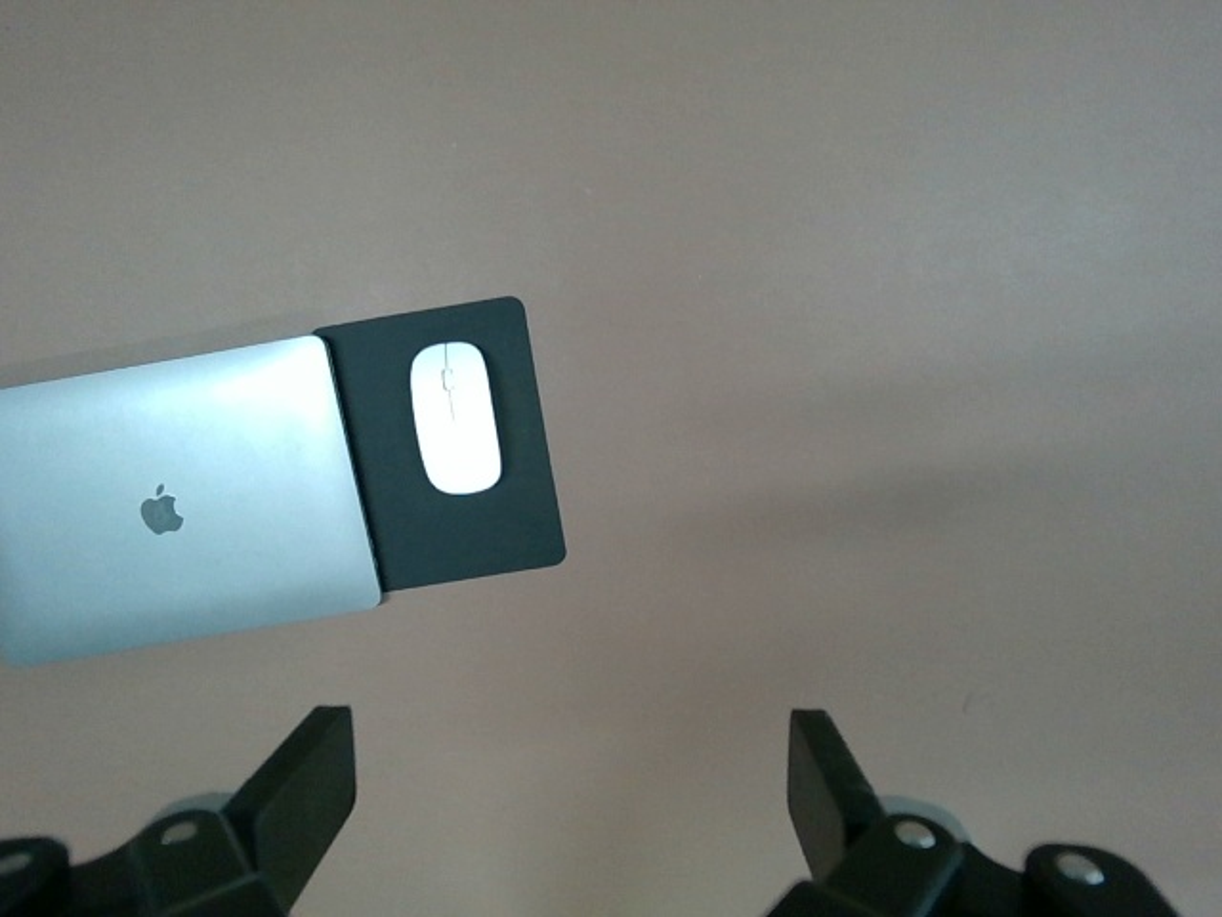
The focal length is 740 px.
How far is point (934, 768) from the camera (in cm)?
61.5
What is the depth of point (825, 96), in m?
0.53
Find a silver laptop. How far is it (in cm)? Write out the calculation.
Position in the image: (180, 501)
Edge pixels: (146, 366), (193, 637)
Size in the image = √((193 − 146)² + (637 − 366)²) = 275 px
Real size ≈ 21.1 cm
Depth = focal length × real size ÷ size in the image = 740 × 21.1 ÷ 275 = 56.8 cm
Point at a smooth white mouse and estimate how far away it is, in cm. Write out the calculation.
Position in the image: (451, 396)
Edge pixels: (444, 342), (465, 494)
Size in the image = √((465 − 444)² + (494 − 342)²) = 153 px
Real size ≈ 11.4 cm
Depth = focal length × real size ÷ size in the image = 740 × 11.4 ÷ 153 = 55.1 cm
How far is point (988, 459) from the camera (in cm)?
57.6
